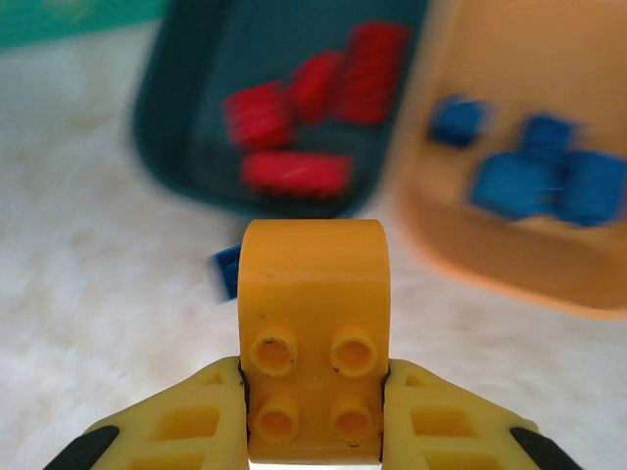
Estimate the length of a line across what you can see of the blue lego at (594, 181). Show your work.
Actual size ≈ 4.7 cm
Opposite edges: (584, 227), (602, 153)
Apparent size = √((602 - 584)² + (227 - 153)²) = 76 px
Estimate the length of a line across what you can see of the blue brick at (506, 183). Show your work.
Actual size ≈ 5.1 cm
Opposite edges: (478, 174), (551, 199)
Apparent size = √((551 - 478)² + (199 - 174)²) = 77 px
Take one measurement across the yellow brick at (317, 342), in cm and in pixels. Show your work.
Actual size ≈ 3.0 cm
Opposite edges: (240, 342), (388, 342)
Apparent size = 388 - 240 = 148 px
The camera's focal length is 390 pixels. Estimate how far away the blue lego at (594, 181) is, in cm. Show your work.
Distance = focal length × actual size / apparent size = 390 × 4.7 / 76 = 24.1 cm
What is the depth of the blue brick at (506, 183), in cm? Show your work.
Distance = focal length × actual size / apparent size = 390 × 5.1 / 77 = 25.8 cm
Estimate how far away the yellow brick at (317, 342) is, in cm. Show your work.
Distance = focal length × actual size / apparent size = 390 × 3.0 / 148 = 7.9 cm
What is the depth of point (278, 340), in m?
0.076
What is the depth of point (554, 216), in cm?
25.7
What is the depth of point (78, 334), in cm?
29.4
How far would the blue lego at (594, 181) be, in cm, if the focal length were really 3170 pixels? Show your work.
Distance = focal length × actual size / apparent size = 3170 × 4.7 / 76 = 196.0 cm
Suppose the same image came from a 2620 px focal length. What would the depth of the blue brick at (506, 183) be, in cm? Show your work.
Distance = focal length × actual size / apparent size = 2620 × 5.1 / 77 = 173.5 cm
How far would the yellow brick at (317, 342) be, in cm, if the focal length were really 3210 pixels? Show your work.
Distance = focal length × actual size / apparent size = 3210 × 3.0 / 148 = 65.1 cm
